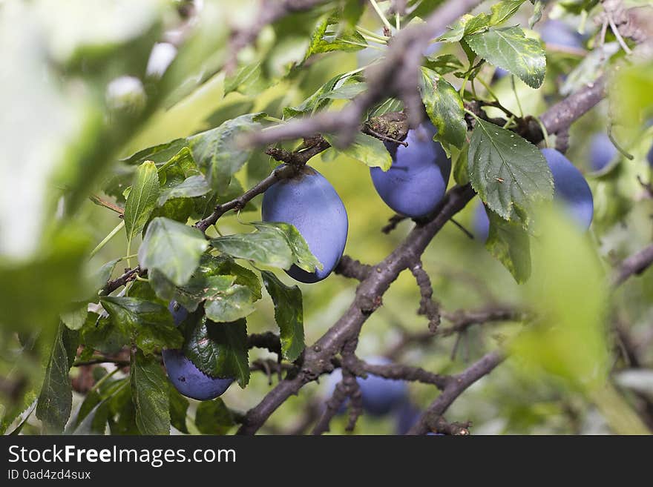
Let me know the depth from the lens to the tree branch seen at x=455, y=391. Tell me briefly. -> Roughly 0.511 meters.
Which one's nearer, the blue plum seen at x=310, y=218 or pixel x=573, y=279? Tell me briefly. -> Should be pixel x=573, y=279.
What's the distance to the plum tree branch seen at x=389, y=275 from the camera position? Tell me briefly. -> Looks like 0.485 meters.
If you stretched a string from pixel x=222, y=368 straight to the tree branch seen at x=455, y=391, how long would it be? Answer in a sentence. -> The distance is about 0.151 meters.
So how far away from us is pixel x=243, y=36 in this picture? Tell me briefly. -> 0.262 meters, roughly.
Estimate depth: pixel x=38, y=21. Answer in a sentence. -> It's about 0.238 meters away.
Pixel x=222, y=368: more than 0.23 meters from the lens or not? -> Yes.
